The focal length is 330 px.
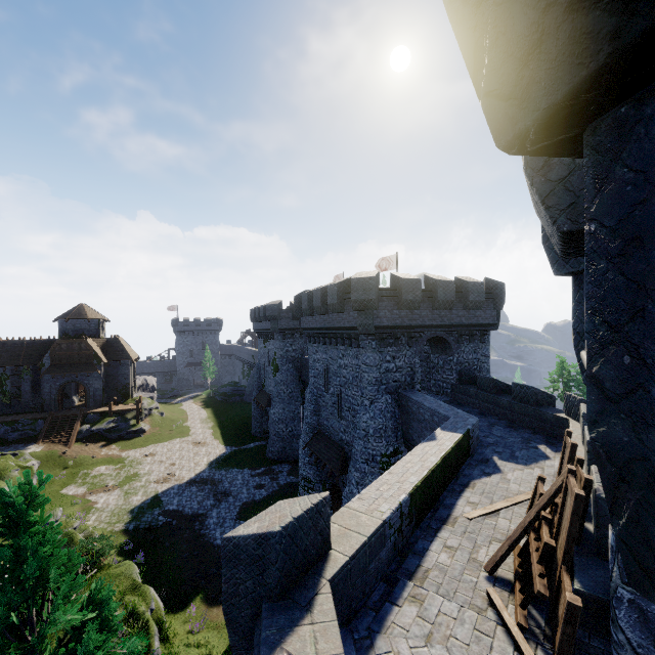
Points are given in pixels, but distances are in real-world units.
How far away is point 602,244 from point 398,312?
18.0 metres

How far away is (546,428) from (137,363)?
8459 cm

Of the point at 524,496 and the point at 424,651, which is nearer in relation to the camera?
the point at 424,651

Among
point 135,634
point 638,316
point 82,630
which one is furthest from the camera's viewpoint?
point 135,634

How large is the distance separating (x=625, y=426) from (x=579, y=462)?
6.88 meters

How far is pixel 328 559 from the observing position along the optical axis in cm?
540

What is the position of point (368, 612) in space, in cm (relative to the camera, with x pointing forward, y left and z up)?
(558, -71, -485)

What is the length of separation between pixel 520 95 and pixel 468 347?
22.3 m

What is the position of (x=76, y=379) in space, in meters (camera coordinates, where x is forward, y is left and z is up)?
(42.16, 32.34, -6.65)

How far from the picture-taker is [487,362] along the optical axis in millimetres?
22469

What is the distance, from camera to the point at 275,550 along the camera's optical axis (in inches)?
181

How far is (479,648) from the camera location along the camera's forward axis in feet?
16.1

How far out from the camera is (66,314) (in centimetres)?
4534

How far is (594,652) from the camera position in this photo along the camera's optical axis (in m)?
4.59

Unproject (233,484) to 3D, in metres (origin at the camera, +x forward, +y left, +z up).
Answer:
(30.16, 8.62, -14.47)

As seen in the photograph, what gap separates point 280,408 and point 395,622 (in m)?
31.5

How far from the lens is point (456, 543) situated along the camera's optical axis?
7.29 meters

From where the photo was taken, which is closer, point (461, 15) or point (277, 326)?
point (461, 15)

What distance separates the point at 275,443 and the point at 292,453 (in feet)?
6.91

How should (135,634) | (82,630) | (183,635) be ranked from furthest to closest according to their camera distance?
(183,635) → (135,634) → (82,630)

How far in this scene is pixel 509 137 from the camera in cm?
138

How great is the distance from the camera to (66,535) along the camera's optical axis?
61.1ft

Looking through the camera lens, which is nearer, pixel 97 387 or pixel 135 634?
pixel 135 634
